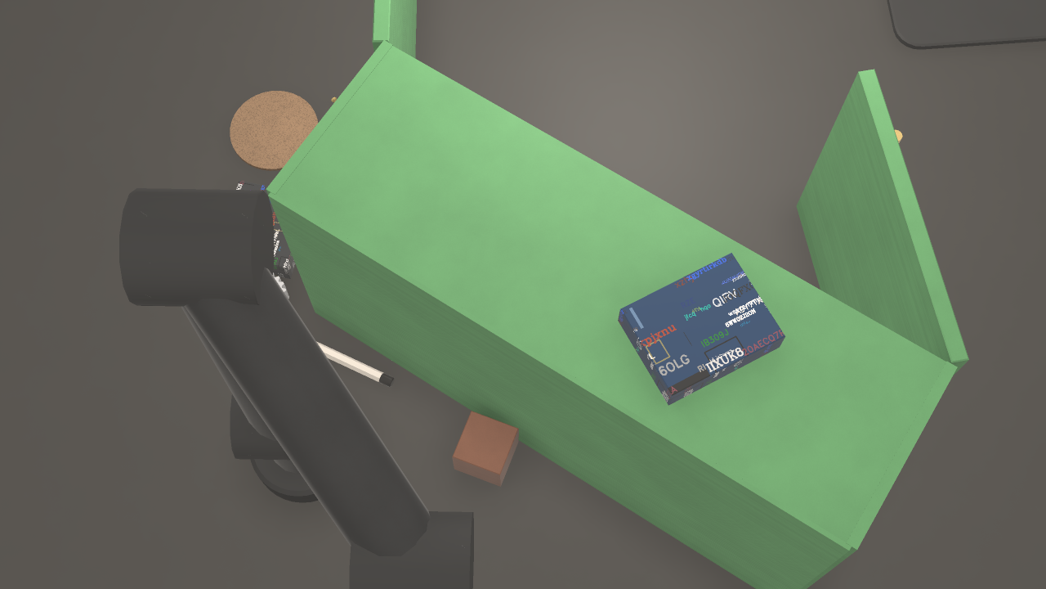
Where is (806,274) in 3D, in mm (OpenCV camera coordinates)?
(282, -20, 1312)

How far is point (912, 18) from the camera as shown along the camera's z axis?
4.624 feet

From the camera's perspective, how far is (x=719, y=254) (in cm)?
103.3

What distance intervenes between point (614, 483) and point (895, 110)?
0.514 metres

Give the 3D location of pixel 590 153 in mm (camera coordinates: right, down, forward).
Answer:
(69, -145, 1360)

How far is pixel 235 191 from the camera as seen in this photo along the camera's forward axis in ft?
2.683

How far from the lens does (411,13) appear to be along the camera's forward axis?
1.346 metres

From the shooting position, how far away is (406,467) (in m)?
1.240

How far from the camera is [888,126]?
3.525ft

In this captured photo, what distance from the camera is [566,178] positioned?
1056 mm

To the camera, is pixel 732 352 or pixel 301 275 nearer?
pixel 732 352

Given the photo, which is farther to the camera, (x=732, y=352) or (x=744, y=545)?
(x=744, y=545)

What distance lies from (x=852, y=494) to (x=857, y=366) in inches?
3.88

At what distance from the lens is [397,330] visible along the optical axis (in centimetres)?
116.7

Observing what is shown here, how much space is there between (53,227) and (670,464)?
688 millimetres

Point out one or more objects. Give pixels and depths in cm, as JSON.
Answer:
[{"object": "pencil", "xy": [357, 366], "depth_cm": 126.6}, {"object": "cube", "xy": [485, 448], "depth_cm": 119.9}]

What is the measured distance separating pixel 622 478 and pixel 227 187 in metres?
0.510

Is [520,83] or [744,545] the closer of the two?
[744,545]
